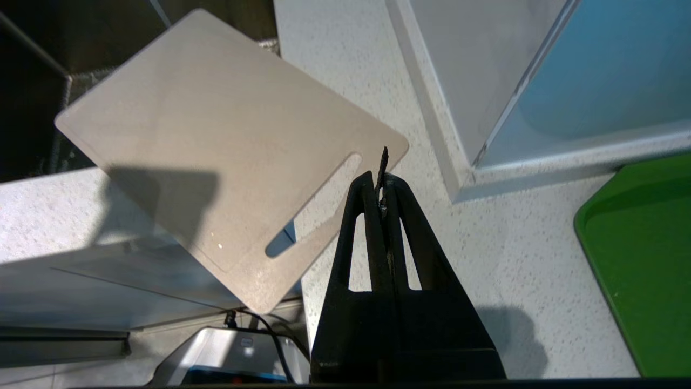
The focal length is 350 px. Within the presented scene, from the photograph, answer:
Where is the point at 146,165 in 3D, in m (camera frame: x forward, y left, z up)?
(0.423, 0.247, 0.036)

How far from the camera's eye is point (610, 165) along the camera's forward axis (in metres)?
0.359

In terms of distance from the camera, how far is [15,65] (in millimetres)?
630

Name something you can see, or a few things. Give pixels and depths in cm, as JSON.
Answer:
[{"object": "green tray", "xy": [643, 242], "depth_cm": 35.5}]

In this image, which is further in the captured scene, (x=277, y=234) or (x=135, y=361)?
(x=135, y=361)

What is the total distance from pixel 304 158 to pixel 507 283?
262mm

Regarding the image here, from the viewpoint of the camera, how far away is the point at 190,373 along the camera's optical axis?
97.3 centimetres

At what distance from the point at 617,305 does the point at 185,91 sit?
555 millimetres

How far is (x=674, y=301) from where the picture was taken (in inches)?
13.00

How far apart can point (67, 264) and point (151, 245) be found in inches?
4.56

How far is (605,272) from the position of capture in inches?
13.62

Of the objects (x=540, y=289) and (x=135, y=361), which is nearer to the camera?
(x=540, y=289)

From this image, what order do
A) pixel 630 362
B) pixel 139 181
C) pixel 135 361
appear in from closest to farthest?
pixel 630 362 → pixel 139 181 → pixel 135 361

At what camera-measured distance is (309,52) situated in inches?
19.10

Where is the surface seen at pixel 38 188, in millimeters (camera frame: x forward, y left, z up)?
(417, 378, 8)

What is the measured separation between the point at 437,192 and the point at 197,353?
92.4 cm

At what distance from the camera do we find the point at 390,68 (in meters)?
0.467

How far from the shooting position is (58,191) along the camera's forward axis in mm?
415
